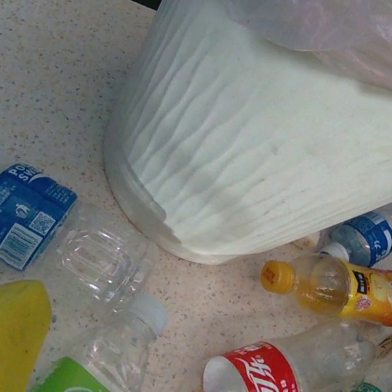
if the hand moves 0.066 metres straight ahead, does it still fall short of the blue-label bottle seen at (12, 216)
yes

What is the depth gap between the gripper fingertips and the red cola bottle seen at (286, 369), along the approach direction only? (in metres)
approx. 0.11 metres

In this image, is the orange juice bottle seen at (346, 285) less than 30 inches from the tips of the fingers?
yes

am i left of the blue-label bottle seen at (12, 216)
no

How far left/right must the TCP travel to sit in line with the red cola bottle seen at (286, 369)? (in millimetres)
right: 47 millimetres

